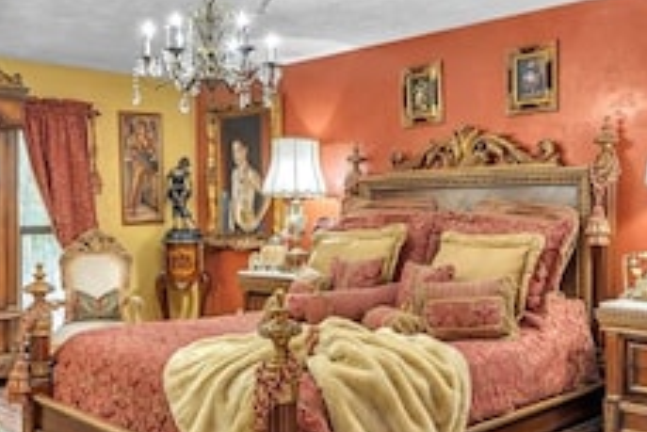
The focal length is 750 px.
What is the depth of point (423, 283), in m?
3.976
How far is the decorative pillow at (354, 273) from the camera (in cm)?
437.5
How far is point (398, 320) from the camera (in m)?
3.607
